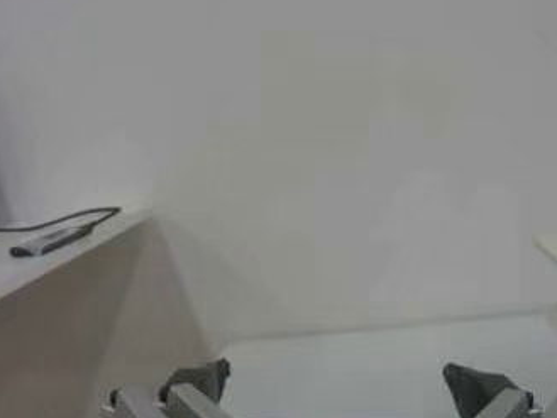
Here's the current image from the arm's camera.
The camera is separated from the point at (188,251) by 78 centimeters.
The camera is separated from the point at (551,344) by 61 centimeters.
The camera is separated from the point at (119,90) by 76 centimeters.
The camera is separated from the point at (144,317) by 81 centimeters.
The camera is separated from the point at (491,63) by 66 centimeters.
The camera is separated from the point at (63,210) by 80 centimeters.
